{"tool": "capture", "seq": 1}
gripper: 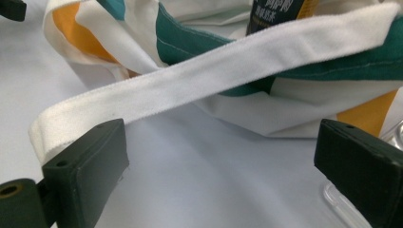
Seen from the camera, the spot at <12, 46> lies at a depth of 10.3 inches.
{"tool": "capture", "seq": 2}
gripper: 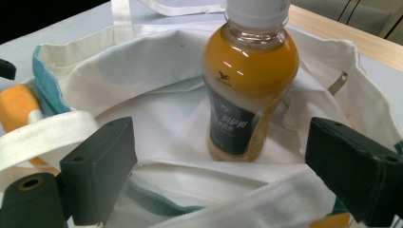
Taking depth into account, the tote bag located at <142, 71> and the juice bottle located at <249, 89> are 5.8 inches apart.
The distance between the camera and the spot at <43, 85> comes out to 7.1 inches.
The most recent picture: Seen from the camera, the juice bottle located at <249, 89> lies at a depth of 4.5 inches.
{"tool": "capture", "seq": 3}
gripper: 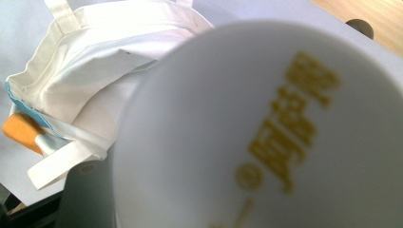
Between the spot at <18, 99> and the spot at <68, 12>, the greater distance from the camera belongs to the spot at <68, 12>.
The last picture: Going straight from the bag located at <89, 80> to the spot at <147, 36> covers 4.1 inches.
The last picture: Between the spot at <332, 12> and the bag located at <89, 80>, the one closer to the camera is the bag located at <89, 80>.
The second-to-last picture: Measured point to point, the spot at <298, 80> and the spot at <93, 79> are 7.8 inches apart.
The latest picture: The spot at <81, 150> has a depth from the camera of 8.4 inches.
